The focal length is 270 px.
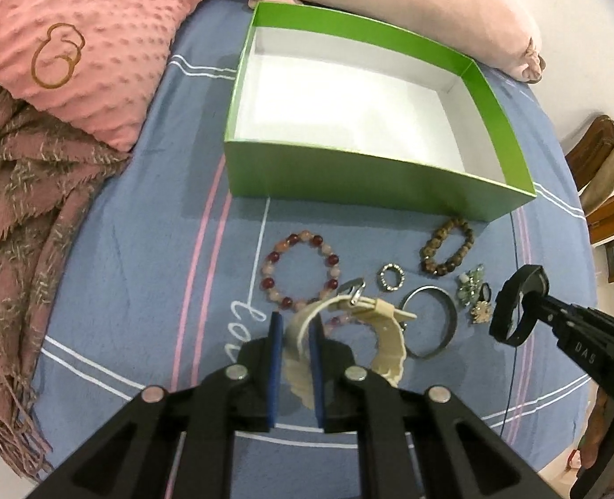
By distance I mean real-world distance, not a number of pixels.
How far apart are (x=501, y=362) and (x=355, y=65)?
38.0 cm

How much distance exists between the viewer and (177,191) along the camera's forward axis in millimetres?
201

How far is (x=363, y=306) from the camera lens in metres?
0.134

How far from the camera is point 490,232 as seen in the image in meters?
0.257

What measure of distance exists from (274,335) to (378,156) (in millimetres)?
120

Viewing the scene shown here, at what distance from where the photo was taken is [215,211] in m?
0.203

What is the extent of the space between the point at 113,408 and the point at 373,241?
0.830 ft

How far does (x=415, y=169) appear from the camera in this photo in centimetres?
16.9

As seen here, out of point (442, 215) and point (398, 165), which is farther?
point (442, 215)

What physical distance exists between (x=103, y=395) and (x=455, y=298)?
0.314 metres

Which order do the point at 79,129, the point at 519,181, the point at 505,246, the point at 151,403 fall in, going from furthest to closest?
the point at 505,246 → the point at 519,181 → the point at 79,129 → the point at 151,403

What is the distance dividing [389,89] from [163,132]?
0.259 metres

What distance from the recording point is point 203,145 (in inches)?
8.51

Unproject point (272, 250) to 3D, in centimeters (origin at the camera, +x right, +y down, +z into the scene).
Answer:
(-2.6, 0.1, 20.4)

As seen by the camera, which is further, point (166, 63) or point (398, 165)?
point (166, 63)

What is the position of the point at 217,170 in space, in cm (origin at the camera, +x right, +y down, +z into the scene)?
(-7.4, -6.6, 21.3)

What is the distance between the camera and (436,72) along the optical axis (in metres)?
0.276

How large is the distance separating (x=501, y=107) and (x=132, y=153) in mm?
385

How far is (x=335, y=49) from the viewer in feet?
0.848

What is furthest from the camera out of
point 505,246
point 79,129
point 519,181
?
point 505,246

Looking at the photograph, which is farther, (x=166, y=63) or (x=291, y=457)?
(x=166, y=63)

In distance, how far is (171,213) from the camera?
19.6 cm

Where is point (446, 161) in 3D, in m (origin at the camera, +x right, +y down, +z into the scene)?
(0.156, -0.097, 0.266)
